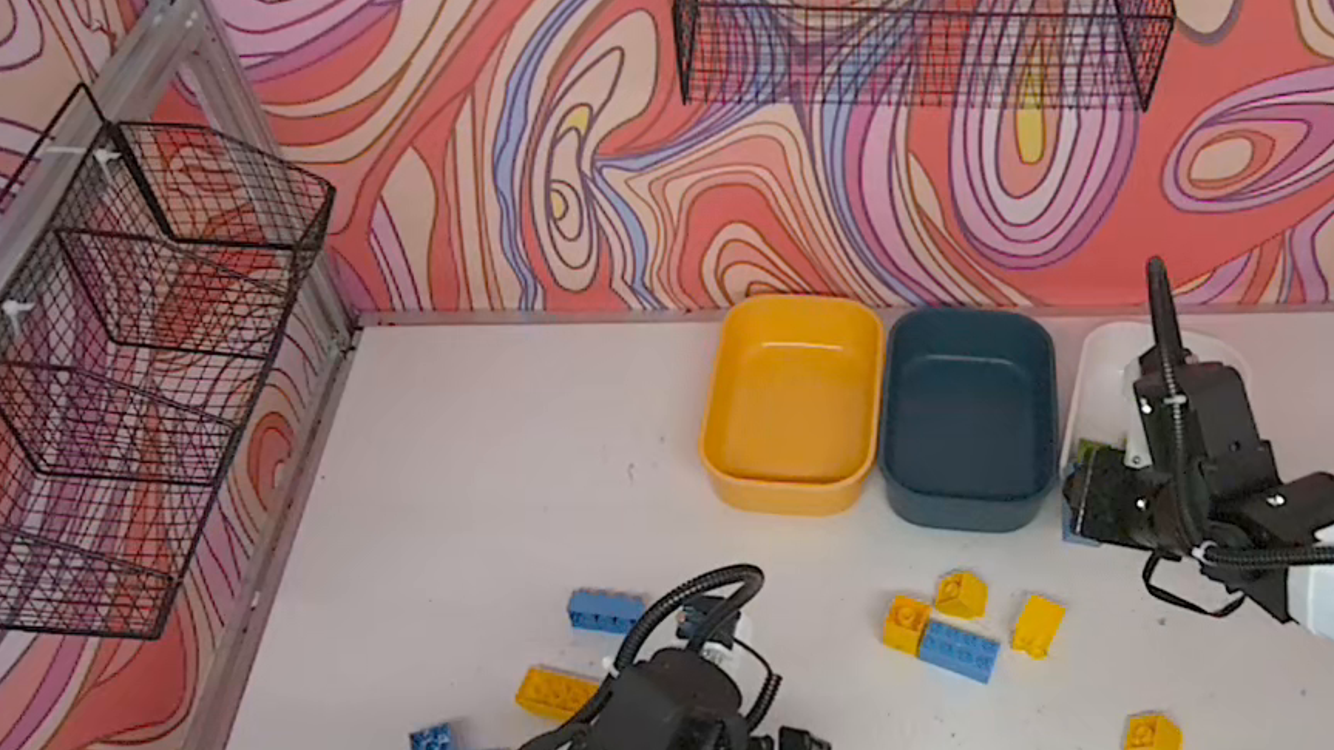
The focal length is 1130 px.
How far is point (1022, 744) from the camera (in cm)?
92.3
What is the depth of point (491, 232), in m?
1.206
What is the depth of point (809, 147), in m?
1.141
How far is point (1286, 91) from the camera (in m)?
1.083
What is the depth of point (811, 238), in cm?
121.9
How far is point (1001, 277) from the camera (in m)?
1.268
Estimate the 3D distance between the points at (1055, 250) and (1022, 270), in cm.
4.1
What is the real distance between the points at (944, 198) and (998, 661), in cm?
48.9
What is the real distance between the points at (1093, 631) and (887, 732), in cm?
20.9
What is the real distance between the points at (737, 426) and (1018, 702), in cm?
39.6
